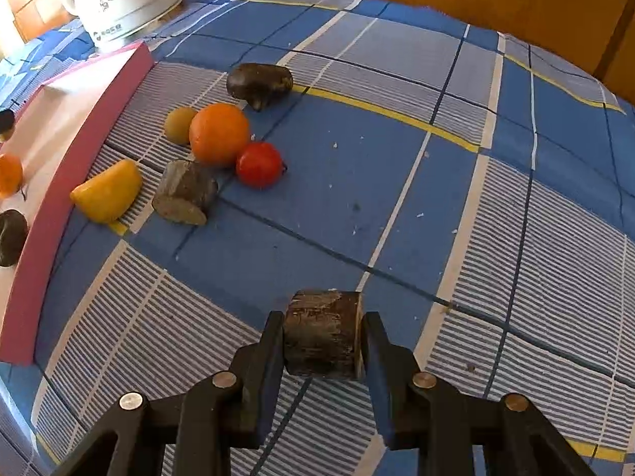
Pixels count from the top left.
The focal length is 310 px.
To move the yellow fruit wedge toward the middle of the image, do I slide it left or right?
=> right
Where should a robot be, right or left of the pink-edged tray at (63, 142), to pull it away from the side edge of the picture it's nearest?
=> right
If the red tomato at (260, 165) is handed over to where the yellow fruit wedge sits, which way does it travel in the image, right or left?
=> left
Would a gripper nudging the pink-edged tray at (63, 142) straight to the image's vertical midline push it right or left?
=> right
